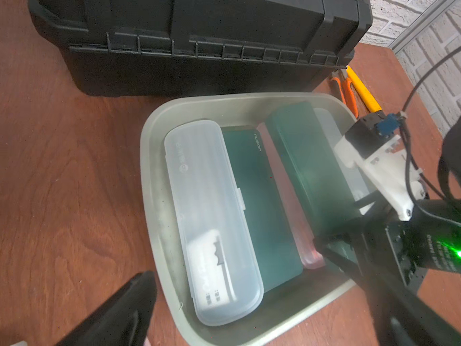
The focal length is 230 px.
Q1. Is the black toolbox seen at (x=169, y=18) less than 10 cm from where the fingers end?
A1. Nope.

